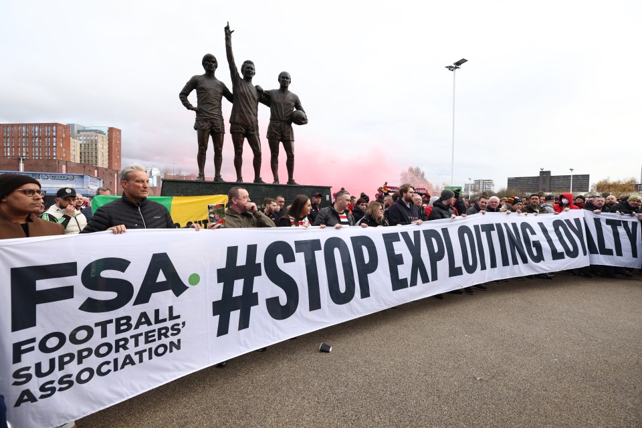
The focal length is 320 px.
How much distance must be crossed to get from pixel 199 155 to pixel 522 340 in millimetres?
7443

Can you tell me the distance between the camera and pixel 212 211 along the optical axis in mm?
6750

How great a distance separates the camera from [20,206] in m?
2.25

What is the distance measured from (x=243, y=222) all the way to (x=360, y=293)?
155 centimetres

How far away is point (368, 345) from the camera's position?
3.23m

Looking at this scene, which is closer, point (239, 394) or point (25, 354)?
point (25, 354)

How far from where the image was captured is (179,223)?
249 inches

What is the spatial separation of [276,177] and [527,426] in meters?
8.05

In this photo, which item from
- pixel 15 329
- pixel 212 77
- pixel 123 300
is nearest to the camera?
pixel 15 329

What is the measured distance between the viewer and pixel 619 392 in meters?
2.43

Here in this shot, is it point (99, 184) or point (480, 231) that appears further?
point (99, 184)

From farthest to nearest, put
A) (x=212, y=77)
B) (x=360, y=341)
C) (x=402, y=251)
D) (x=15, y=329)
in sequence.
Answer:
(x=212, y=77) → (x=402, y=251) → (x=360, y=341) → (x=15, y=329)

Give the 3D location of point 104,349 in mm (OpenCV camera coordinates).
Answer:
(-1444, 904, 2162)

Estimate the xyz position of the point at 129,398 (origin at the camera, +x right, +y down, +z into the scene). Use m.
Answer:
(-1.39, 1.34, 2.35)

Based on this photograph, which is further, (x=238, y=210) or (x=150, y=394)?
(x=238, y=210)

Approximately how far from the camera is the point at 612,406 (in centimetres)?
228

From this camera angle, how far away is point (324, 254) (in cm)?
353

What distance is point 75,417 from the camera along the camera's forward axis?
1.99 metres

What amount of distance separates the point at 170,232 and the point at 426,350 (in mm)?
2556

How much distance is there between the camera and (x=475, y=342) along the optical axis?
3279 millimetres

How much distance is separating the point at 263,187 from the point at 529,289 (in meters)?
6.21

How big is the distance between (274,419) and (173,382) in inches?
40.3

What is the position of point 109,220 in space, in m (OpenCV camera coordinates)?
(-1.69, 0.05, 2.59)
